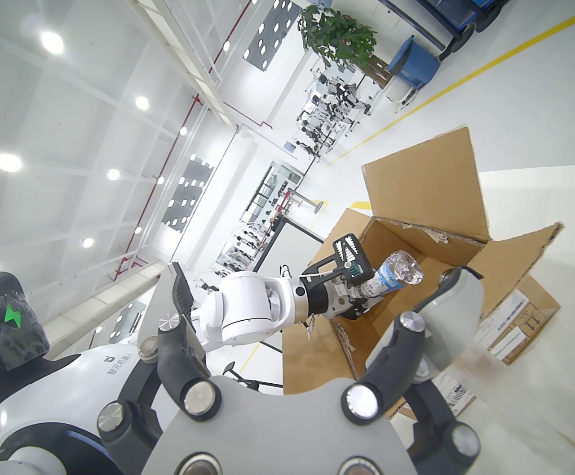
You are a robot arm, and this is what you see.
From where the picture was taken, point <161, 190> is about 5.2 metres away.
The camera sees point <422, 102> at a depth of 2.5 metres.
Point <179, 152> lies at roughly 5.0 metres from the camera.
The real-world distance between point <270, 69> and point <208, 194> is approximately 3.2 metres.
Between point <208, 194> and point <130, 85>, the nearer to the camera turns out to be point <130, 85>.
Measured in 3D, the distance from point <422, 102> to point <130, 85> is 4.2 metres.
